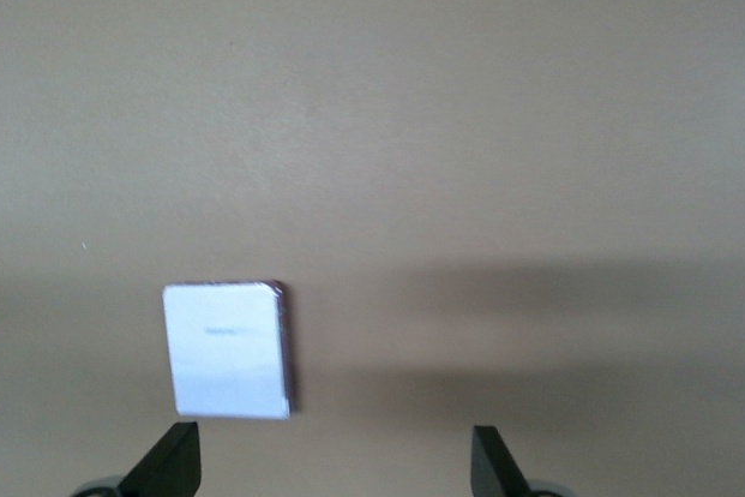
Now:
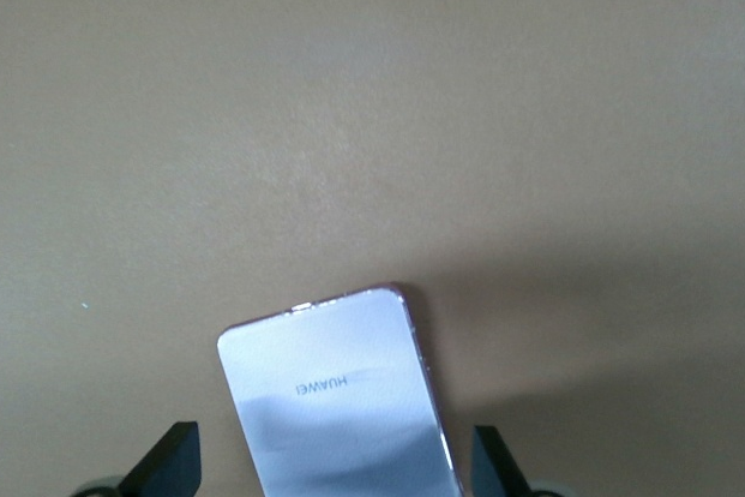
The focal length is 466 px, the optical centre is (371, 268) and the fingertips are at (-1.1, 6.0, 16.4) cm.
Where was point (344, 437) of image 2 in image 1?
[226, 363]
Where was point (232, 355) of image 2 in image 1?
[171, 301]
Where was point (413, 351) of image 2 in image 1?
[274, 324]
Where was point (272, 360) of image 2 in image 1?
[194, 310]
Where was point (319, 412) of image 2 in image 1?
[216, 347]
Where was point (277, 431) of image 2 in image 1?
[189, 352]
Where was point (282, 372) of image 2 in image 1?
[199, 319]
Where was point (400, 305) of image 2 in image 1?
[272, 297]
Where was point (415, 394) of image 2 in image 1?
[270, 347]
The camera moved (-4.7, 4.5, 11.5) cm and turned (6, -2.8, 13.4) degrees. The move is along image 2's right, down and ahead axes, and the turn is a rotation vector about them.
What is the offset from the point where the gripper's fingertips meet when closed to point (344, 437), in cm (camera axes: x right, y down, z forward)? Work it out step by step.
Match in image 1: (226, 363)
Lens distortion: small
Without the rotation = (226, 363) rotated by (-6, 2.8, -13.4) degrees = (278, 442)
Disparity in x = 278 - 344 = -66 px
Pixels from centre = 278 - 371 = -93 px
Depth = (focal length * move right - pixels from centre * move ahead) / disparity = (466 * (-4.7) - (-93) * 11.5) / (-66) = (-2190.2 - (-1069.5)) / (-66) = -1120.7 / (-66) = 17.0 cm
Right of the camera = (x - centre x) * depth / focal length = (344 - 371) * 17.0 / 466 = -1.0 cm
Down from the camera = (y - centre y) * depth / focal length = (437 - 268) * 17.0 / 466 = 6.2 cm
From the fingertips = (right, down, depth) - fingertips = (-1.0, 6.2, 17.0) - (-1.1, 6.0, 16.4) = (0.1, 0.2, 0.6) cm
Between the fingers? maybe
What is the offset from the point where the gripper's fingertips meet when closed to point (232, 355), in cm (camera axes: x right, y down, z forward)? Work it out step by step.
Match in image 1: (171, 301)
Lens distortion: small
Without the rotation = (171, 301) rotated by (-6, 2.8, -13.4) degrees = (213, 392)
Disparity in y = 392 - 355 = 37 px
Pixels from centre = 392 - 268 = 124 px
Depth = (focal length * move down - pixels from centre * move ahead) / disparity = (466 * 4.5 - 124 * 11.5) / 37 = (2097 - 1426) / 37 = 671 / 37 = 18.1 cm
Right of the camera = (x - centre x) * depth / focal length = (232 - 371) * 18.1 / 466 = -5.4 cm
Down from the camera = (y - centre y) * depth / focal length = (355 - 268) * 18.1 / 466 = 3.4 cm
From the fingertips = (right, down, depth) - fingertips = (-5.4, 3.4, 18.1) - (-1.1, 6.0, 16.4) = (-4.3, -2.6, 1.7) cm
Between the fingers? no
